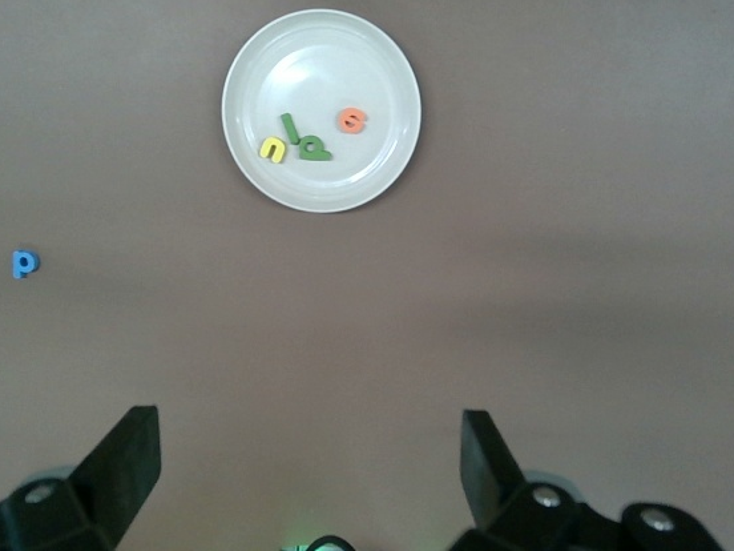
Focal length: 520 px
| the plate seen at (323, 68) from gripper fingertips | 42.4 cm. |
